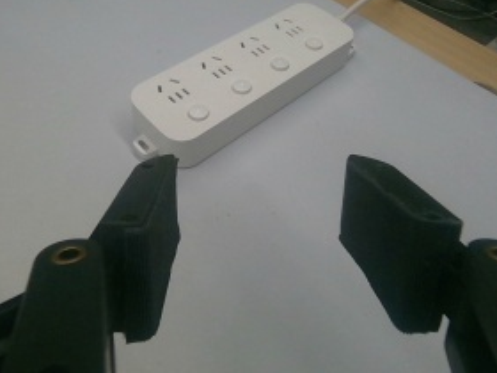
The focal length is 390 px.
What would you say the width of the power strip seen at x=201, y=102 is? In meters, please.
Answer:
About 0.073 m, judging by the image.
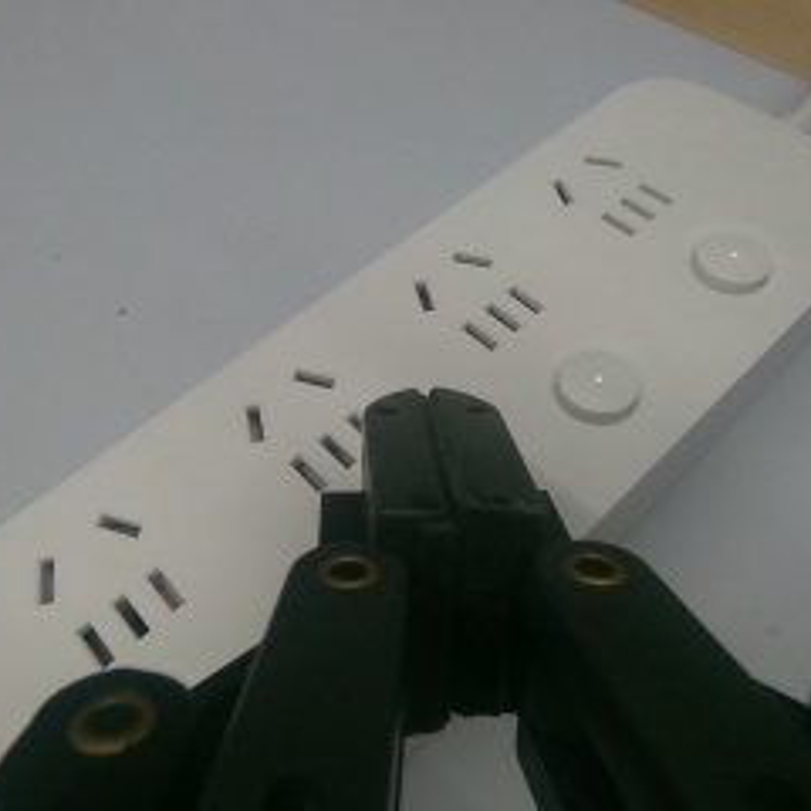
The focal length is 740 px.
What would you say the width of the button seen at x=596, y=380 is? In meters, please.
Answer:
About 0.015 m, judging by the image.
